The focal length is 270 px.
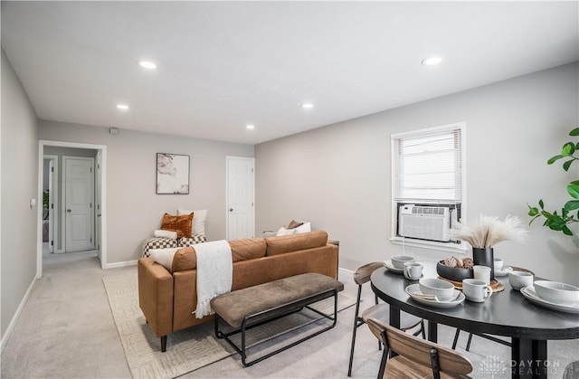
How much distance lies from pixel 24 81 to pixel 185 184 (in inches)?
120

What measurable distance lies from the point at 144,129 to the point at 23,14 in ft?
11.2

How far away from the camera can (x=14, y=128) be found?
2.63m

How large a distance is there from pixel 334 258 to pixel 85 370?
2586 mm

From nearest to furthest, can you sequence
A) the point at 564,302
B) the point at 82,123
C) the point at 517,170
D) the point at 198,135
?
the point at 564,302, the point at 517,170, the point at 82,123, the point at 198,135

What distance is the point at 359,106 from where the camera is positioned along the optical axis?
3.75m

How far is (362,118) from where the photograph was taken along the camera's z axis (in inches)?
167

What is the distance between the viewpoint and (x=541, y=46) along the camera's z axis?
2.22 m

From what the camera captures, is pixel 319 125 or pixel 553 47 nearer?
pixel 553 47

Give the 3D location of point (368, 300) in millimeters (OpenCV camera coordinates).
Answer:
(955, 1342, 3311)

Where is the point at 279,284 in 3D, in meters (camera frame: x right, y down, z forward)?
(-0.10, 0.92, 2.65)

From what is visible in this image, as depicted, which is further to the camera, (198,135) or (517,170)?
(198,135)

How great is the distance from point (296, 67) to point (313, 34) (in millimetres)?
561

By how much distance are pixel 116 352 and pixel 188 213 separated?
334cm

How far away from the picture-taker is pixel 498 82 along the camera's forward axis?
2.92 meters

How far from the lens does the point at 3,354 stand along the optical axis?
7.27 feet

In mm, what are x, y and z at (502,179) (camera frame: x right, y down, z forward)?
(2225, -104, 2865)

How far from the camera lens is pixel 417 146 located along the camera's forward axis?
364 cm

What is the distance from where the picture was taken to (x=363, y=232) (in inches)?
165

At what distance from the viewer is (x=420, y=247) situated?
3.53m

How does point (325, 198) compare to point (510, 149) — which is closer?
point (510, 149)

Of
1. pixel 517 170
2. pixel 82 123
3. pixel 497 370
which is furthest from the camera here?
pixel 82 123

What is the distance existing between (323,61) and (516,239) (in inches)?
78.2
